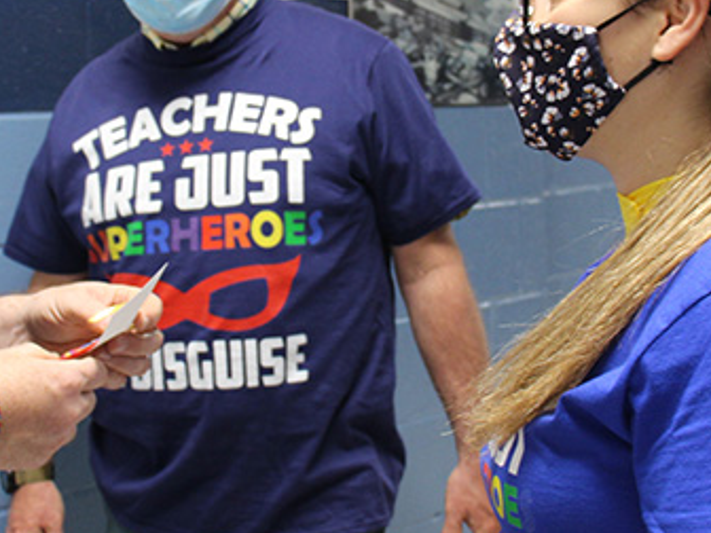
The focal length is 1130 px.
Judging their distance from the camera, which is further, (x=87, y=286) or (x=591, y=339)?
(x=87, y=286)

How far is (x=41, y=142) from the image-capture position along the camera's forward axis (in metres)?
2.03

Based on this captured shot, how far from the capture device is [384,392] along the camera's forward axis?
186cm

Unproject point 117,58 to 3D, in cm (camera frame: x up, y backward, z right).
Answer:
(36, -194, -41)

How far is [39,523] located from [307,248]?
2.06 feet

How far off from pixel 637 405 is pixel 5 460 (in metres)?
0.62

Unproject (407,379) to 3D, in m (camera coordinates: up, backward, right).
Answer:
(-0.25, -2.55, 0.12)

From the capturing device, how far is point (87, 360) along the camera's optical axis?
118cm

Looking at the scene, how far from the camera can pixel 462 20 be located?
262 cm

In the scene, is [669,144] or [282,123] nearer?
[669,144]

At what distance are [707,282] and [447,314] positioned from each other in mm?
1021

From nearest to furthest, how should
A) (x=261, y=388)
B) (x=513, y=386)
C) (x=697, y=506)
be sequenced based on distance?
1. (x=697, y=506)
2. (x=513, y=386)
3. (x=261, y=388)

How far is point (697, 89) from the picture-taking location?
1038mm

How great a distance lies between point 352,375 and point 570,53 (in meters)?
0.87

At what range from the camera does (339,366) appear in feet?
5.93

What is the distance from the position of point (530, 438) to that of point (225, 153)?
0.93 metres

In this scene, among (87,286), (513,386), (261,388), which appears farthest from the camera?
(261,388)

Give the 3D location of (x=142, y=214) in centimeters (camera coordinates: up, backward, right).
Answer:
(8, -180, -34)

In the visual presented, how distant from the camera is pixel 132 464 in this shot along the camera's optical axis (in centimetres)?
185

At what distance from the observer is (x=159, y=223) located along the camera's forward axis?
1791 mm

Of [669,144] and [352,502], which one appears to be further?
[352,502]

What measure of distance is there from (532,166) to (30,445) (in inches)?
76.0

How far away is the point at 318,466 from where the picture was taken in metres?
1.79
